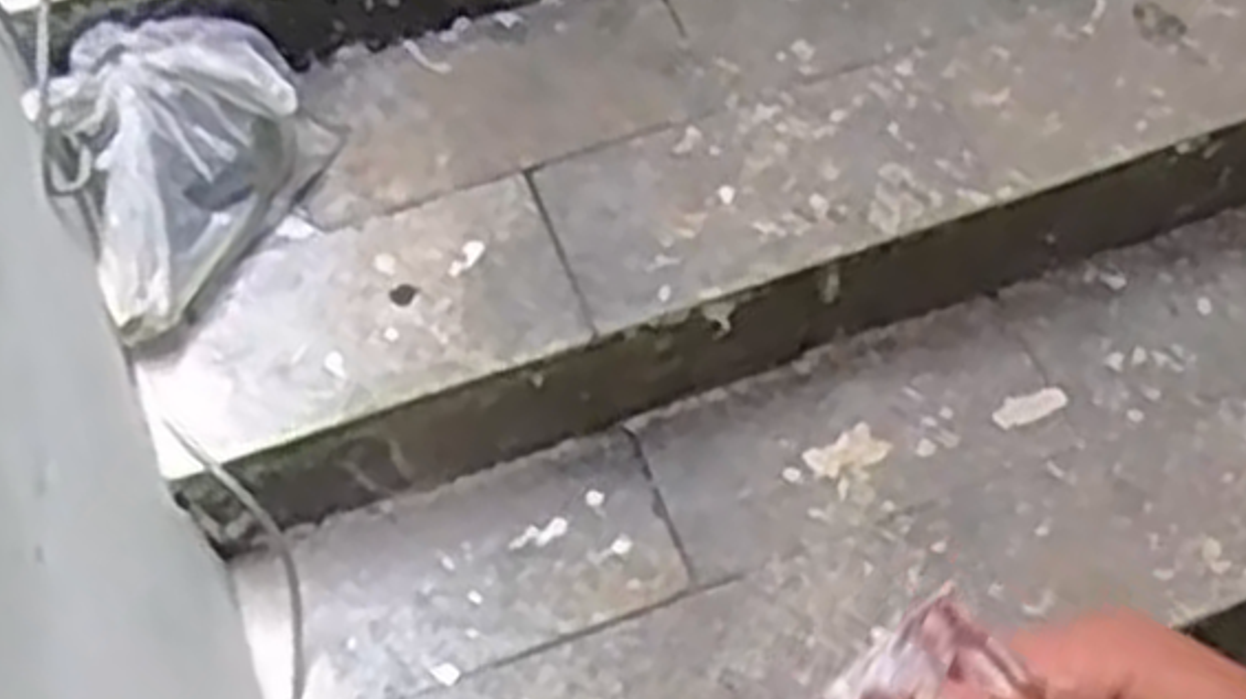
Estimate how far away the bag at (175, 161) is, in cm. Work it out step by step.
Edges: (295, 75), (99, 283)
Real size ≈ 19.0 cm
Apparent size = sqrt((295 - 99)^2 + (283 - 75)^2) = 286 px
Focal length ≈ 1690 px
Depth = focal length * real size / apparent size = 1690 * 19.0 / 286 = 112.3 cm
